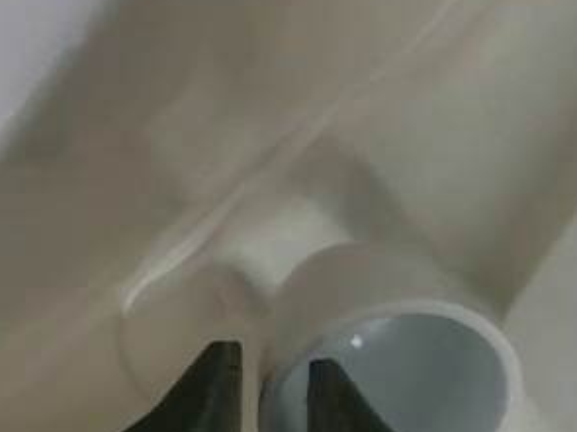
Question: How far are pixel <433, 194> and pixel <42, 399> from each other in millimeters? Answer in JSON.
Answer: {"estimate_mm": 97}

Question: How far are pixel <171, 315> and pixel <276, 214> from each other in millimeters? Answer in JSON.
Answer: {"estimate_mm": 36}

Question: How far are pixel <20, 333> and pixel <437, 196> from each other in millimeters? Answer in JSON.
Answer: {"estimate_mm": 101}

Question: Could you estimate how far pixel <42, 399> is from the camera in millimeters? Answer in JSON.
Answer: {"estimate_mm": 167}

